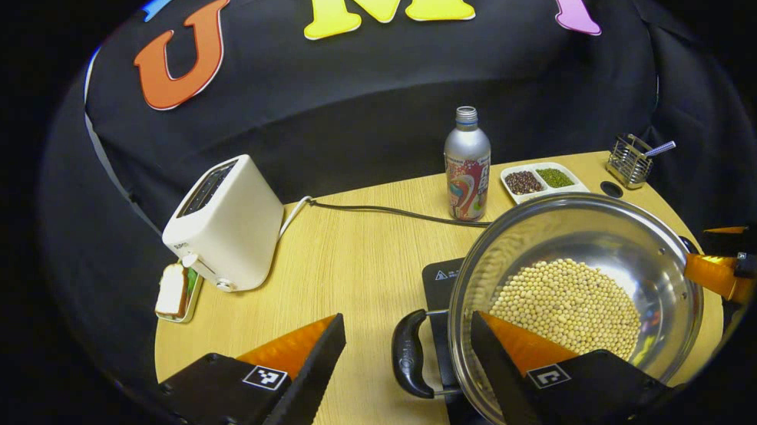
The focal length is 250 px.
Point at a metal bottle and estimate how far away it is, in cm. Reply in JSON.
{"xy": [466, 165], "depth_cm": 26.2}
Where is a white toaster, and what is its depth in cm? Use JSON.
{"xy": [225, 223], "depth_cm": 24.1}
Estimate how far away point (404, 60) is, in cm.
35.4
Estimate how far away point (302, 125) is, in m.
0.40
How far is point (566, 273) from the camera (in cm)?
19.2
